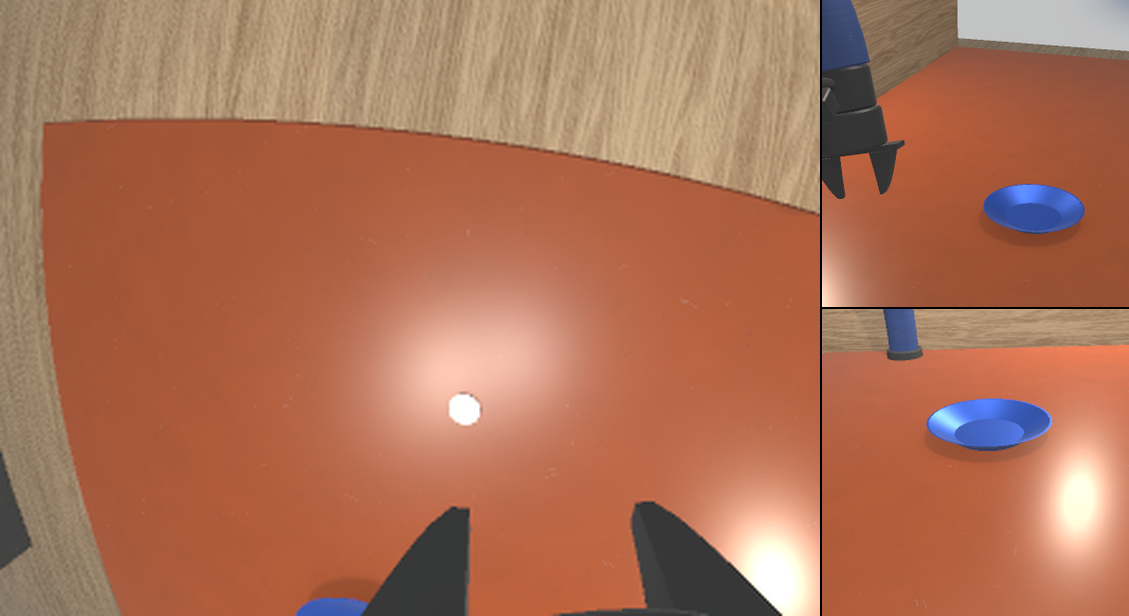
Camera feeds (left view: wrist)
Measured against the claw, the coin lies left.
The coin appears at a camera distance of fourteen inches.
